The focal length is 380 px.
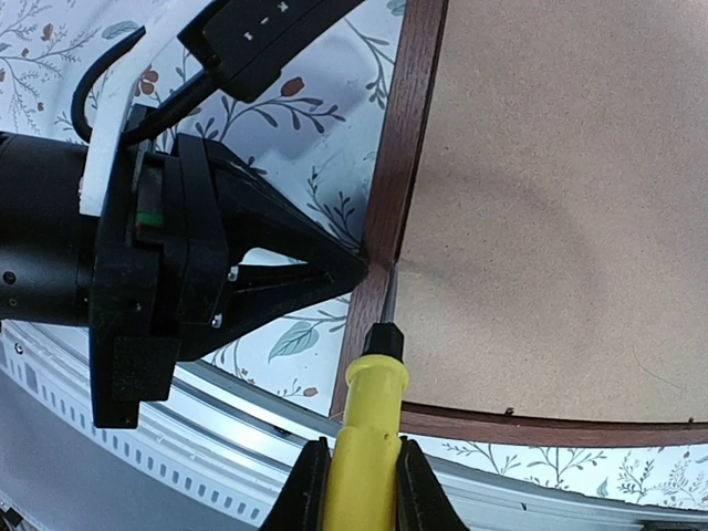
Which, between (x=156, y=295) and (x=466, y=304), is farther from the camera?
(x=466, y=304)

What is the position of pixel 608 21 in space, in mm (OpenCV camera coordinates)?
(120, -115, 125)

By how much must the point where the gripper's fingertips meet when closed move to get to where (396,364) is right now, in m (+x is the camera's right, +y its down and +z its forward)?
(0.011, -0.023, 0.014)

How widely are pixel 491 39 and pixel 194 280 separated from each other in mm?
149

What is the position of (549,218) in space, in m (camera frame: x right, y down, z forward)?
(0.088, -0.020, 0.155)

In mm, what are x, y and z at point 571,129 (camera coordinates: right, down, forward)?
(96, -60, 143)

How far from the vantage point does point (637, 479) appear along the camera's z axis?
208 mm

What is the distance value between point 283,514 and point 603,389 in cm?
19.7

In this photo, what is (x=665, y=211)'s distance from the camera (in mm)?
147

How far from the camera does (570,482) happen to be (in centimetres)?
20.9

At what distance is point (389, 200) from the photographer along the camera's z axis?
155 millimetres

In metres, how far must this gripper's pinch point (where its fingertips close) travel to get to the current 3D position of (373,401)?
0.02

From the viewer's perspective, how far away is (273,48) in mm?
74

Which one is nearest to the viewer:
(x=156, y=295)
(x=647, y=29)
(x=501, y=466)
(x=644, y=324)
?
(x=156, y=295)

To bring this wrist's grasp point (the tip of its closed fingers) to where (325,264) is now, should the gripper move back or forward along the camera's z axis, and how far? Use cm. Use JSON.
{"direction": "forward", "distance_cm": 4.5}

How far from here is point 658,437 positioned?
181 mm

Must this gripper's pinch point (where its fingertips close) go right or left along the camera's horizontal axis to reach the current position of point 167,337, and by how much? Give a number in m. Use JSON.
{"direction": "left", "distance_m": 0.042}

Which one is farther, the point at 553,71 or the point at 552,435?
the point at 552,435

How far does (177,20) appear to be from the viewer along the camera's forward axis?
0.194 feet

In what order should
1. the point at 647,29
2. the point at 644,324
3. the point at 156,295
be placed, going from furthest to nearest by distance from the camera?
the point at 644,324, the point at 647,29, the point at 156,295

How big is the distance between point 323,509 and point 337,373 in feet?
0.39

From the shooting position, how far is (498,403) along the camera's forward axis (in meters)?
0.18

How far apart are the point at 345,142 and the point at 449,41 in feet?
0.21

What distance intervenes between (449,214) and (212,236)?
0.11 metres

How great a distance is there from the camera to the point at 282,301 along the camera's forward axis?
0.14 m

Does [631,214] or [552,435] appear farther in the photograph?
[552,435]

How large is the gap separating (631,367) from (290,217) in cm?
20.2
